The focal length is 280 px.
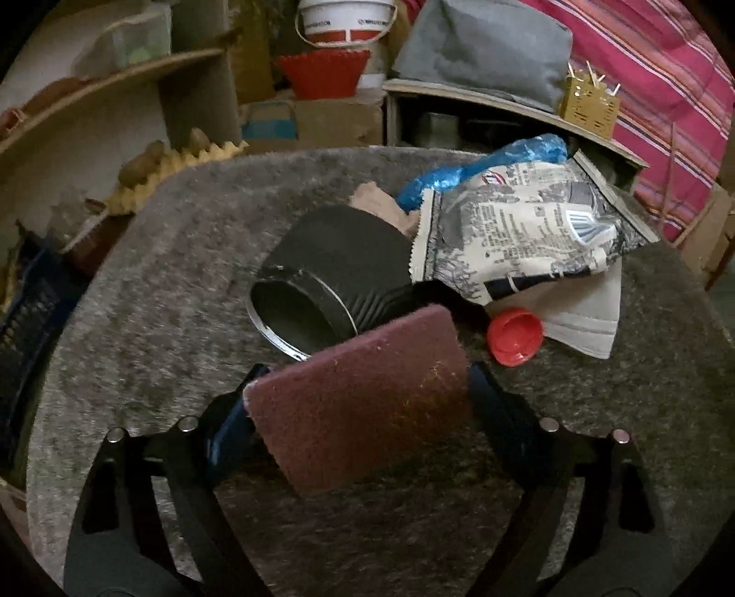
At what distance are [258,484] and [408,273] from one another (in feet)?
0.391

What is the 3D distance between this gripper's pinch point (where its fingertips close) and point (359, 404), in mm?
37

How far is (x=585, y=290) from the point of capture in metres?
0.107

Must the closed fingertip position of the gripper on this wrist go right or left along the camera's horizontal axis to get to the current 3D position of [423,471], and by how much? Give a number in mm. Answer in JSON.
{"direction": "right", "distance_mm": 24}

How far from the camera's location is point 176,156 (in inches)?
21.59

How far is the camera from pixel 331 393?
3.59 inches

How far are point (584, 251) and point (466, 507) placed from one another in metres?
0.118

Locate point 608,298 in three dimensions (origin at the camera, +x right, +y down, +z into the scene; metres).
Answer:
(0.116, 0.003, 0.101)

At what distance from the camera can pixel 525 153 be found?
0.456 ft

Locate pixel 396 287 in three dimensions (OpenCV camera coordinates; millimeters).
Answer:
(13, -3, 124)

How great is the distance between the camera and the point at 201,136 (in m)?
0.507

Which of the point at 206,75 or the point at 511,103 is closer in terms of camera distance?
the point at 206,75

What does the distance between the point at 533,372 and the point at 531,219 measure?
0.080m

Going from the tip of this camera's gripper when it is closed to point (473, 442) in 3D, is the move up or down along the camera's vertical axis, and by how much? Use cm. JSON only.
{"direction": "down", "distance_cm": 3.3}

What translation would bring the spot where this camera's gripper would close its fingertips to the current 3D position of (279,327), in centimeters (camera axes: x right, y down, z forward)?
(-4.3, -1.8, 0.3)

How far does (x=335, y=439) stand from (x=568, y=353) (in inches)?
5.51

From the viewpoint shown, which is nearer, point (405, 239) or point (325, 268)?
point (325, 268)

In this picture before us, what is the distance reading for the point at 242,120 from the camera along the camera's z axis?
54.9cm

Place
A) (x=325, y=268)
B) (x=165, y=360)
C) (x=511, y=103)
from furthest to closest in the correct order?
(x=511, y=103), (x=165, y=360), (x=325, y=268)

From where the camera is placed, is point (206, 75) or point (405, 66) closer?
point (206, 75)

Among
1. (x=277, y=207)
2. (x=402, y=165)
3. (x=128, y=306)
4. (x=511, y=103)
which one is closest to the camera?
(x=128, y=306)

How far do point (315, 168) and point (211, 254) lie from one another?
0.139m

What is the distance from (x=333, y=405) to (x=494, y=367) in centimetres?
9.0

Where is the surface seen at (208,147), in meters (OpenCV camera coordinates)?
(-0.387, -0.355, 0.548)

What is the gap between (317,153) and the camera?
0.286 m

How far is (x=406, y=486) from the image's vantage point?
98 mm

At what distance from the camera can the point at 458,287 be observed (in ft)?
0.379
